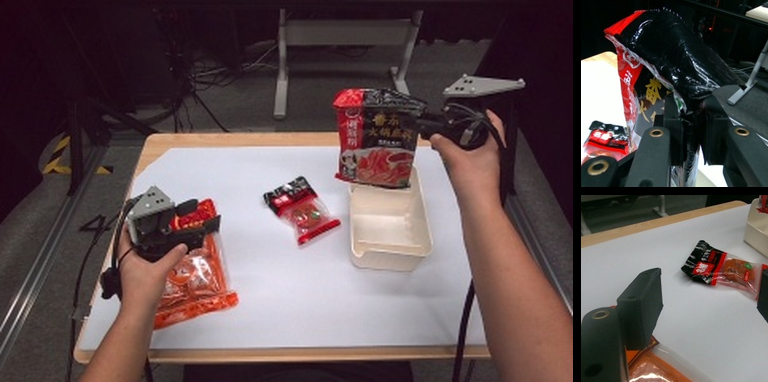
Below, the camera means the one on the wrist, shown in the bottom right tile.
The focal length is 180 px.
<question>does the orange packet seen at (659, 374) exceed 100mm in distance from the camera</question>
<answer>yes</answer>
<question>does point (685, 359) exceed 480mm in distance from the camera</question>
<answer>no</answer>
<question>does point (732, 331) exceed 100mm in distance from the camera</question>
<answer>yes</answer>
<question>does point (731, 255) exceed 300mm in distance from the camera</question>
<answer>yes</answer>
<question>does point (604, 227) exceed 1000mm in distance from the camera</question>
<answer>yes</answer>
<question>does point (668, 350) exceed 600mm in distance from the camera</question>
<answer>no</answer>
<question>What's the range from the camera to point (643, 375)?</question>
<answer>around 195mm</answer>
